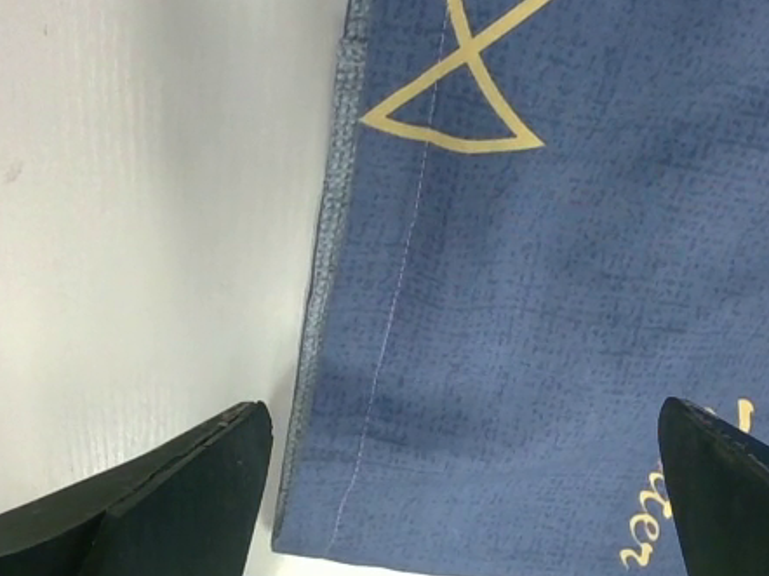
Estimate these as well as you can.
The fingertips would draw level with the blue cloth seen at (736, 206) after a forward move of 8.0 cm.
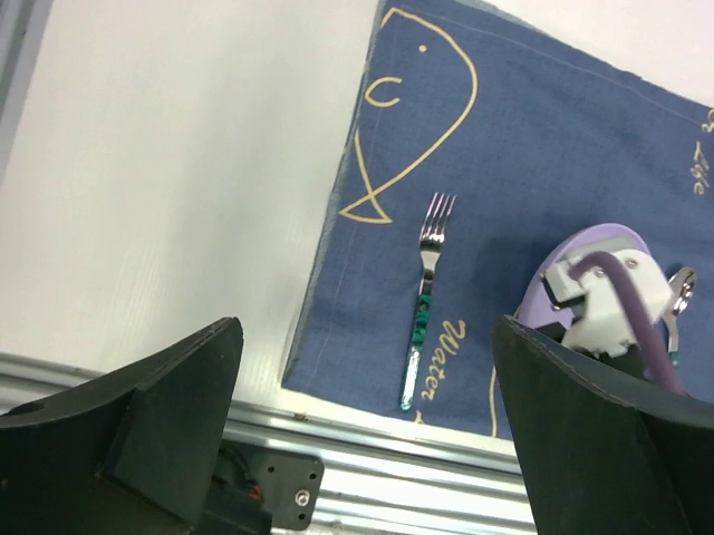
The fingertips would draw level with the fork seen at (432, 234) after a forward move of 21.9 cm.
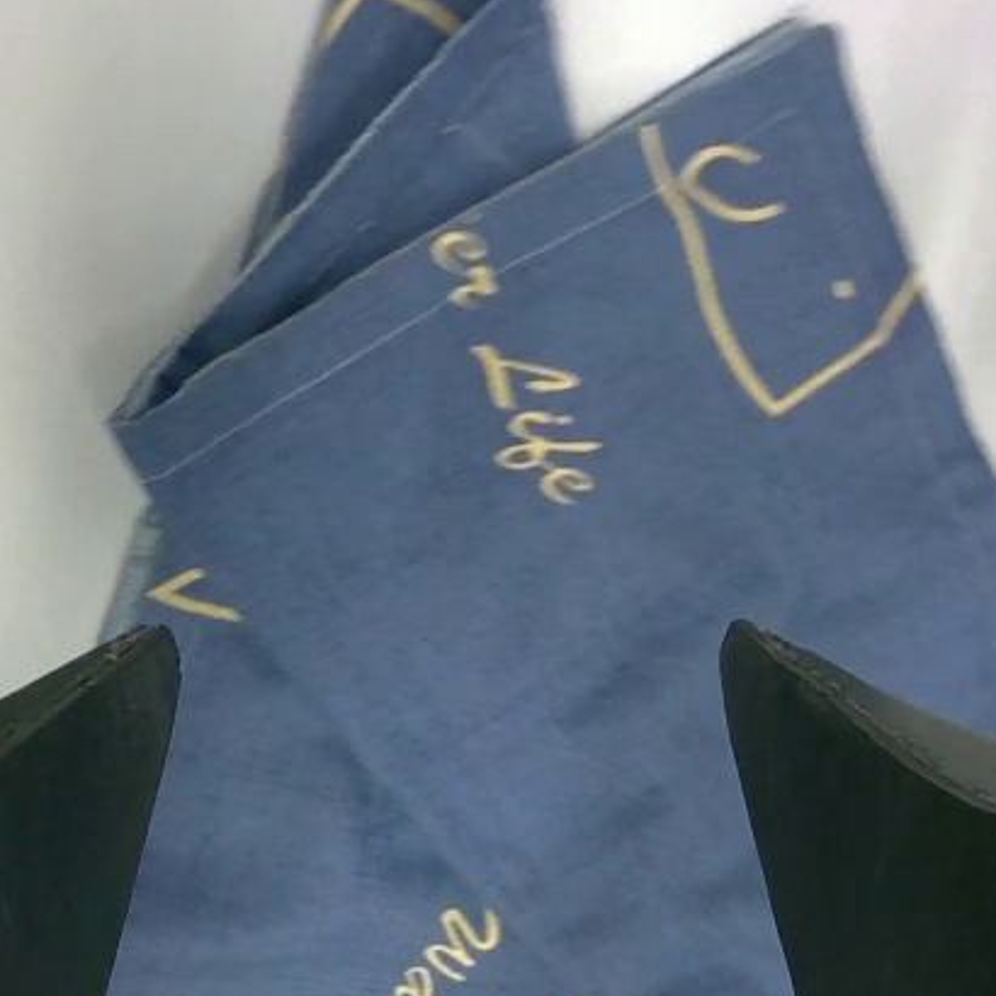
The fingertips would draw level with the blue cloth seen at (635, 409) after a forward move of 16.1 cm.
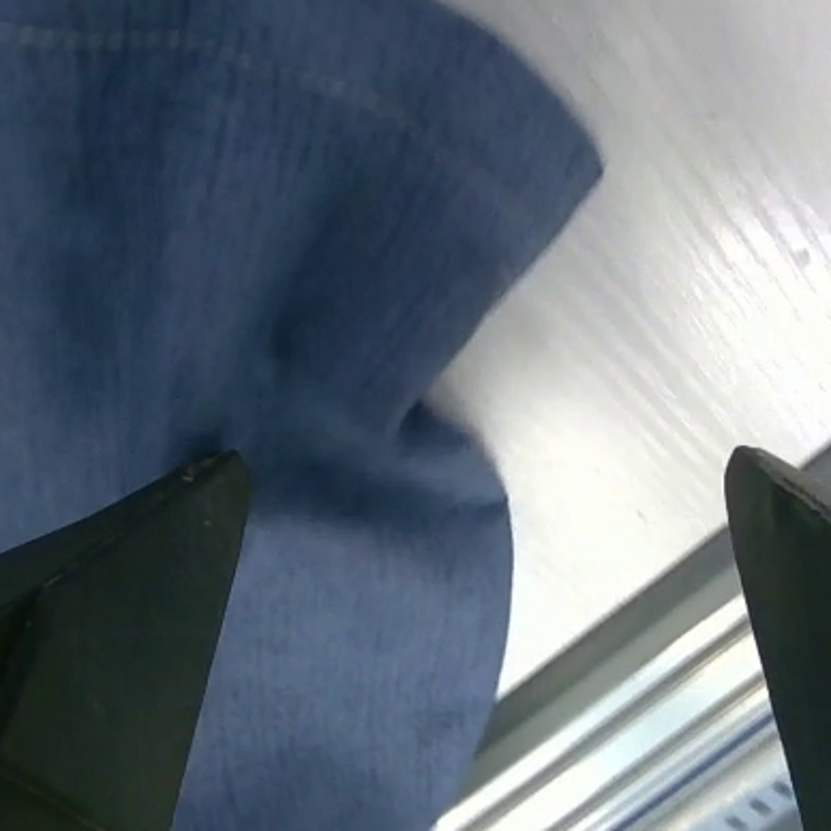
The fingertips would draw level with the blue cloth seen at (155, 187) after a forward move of 2.5 cm.
